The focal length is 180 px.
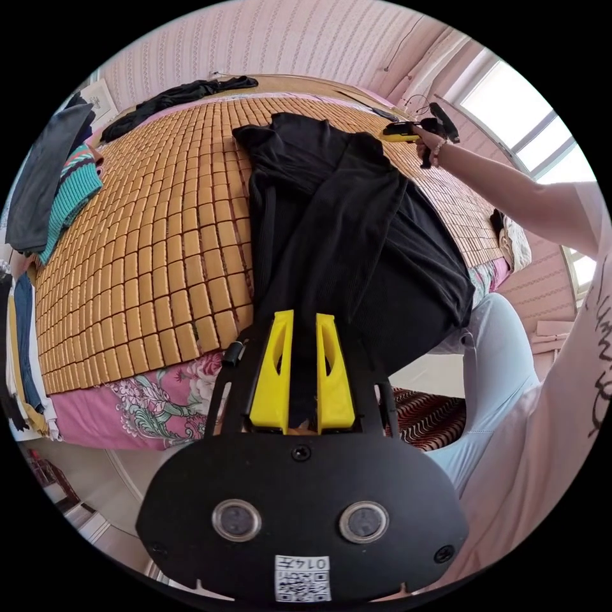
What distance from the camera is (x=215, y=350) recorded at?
0.171m

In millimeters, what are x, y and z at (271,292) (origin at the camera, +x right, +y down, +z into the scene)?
(-39, -21, 186)

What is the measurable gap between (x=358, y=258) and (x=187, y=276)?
213 millimetres

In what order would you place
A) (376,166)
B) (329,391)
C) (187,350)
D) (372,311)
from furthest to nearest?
(376,166) > (372,311) > (187,350) > (329,391)

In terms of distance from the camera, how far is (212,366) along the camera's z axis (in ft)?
0.548

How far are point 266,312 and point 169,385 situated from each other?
14.1 centimetres

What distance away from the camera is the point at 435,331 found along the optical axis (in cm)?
25.7

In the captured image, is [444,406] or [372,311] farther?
[444,406]

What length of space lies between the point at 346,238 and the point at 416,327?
16.7 centimetres

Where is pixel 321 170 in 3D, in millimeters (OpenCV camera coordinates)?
(23, -245, 254)

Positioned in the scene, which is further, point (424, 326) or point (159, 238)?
point (424, 326)

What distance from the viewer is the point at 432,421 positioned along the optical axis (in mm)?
288

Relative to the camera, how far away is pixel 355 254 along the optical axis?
0.738 feet

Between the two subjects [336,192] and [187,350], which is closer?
[187,350]

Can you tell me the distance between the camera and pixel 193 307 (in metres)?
0.173

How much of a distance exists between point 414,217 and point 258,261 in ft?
0.989

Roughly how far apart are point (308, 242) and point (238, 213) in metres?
0.106

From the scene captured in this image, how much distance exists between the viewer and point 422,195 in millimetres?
304

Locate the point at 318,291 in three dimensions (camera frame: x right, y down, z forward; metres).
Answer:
(0.011, -0.023, 0.203)

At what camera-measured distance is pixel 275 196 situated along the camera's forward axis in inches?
8.13

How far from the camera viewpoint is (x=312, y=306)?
19.7 centimetres

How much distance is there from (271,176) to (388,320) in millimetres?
253

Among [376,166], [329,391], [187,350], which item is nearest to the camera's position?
[329,391]
